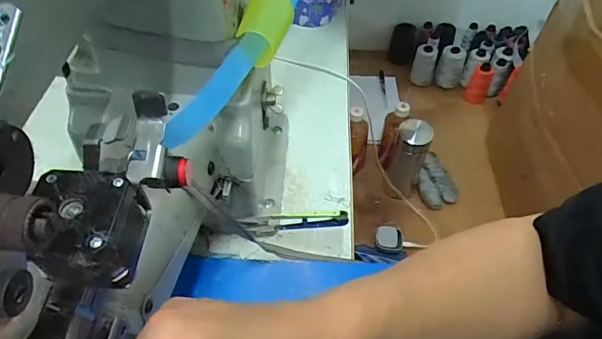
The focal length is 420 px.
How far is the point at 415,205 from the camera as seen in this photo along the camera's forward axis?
973 mm

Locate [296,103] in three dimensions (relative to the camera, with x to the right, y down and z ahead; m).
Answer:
(-0.006, -0.095, 0.605)

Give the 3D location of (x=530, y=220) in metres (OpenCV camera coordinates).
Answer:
(0.186, 0.042, 0.341)

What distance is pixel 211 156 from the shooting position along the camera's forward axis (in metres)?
0.37

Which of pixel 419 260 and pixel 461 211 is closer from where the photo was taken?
pixel 419 260

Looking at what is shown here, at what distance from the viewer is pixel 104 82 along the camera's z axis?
0.35m

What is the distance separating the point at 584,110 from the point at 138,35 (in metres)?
0.71

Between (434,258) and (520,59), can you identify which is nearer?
(434,258)

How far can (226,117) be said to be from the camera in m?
0.36

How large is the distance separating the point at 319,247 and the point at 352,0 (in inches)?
23.32

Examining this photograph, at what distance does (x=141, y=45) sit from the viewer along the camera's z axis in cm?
32.5

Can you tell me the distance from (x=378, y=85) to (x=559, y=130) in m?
0.54

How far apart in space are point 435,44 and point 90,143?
1.09m

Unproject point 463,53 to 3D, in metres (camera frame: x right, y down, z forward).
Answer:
(0.435, -0.311, 1.126)

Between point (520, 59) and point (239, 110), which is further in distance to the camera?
point (520, 59)

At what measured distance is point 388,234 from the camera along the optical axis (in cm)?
92.3

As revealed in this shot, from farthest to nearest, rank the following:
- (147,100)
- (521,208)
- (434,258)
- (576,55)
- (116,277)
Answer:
(521,208) > (576,55) > (434,258) > (147,100) > (116,277)

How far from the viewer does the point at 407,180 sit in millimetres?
1019

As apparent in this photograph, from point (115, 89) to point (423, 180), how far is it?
776mm

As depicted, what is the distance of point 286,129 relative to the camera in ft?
1.88

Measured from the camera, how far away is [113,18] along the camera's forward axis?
310 mm

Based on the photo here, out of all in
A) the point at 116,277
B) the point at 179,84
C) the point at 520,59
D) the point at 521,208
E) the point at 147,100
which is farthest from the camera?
the point at 520,59

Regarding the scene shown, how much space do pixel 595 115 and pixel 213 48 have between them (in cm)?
67.8
